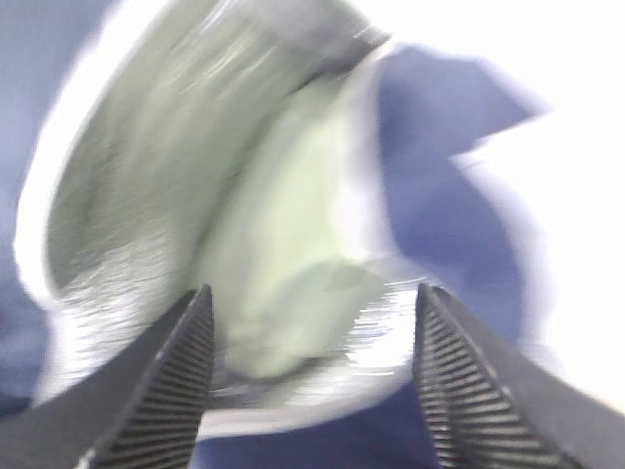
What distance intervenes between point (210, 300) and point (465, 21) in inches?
7.97

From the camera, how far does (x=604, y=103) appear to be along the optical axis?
195 millimetres

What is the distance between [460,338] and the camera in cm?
9.1

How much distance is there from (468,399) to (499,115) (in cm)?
17.5

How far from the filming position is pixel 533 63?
8.59 inches

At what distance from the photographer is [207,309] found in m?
0.112

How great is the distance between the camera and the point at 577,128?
0.202 m

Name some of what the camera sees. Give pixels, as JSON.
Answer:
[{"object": "pale green lunch box", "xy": [283, 253]}]

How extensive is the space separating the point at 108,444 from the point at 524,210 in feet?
0.649

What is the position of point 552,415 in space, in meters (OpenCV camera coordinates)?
(0.033, 0.028, 0.067)

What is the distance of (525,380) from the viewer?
0.077 m

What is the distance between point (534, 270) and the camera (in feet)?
0.689

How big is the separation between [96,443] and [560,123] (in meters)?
0.210

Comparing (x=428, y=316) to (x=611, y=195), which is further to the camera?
(x=611, y=195)

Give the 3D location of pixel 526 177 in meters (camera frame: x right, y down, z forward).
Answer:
(0.095, -0.018, 0.217)

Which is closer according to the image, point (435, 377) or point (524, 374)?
point (524, 374)

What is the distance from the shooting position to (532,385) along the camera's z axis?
0.076m

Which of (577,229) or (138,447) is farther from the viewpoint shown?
(577,229)
